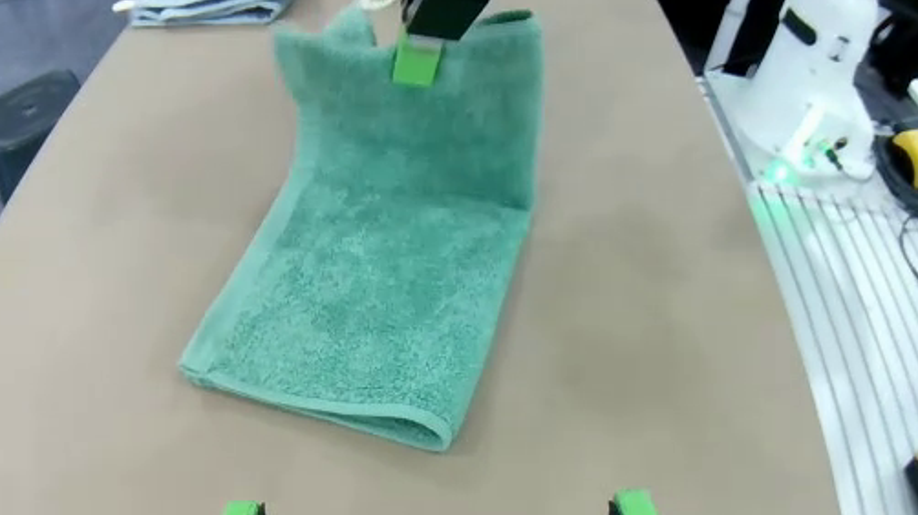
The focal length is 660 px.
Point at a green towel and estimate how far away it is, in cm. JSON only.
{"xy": [373, 271], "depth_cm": 42.0}
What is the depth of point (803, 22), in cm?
62.2
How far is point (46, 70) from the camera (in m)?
2.084
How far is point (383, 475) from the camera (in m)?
0.343
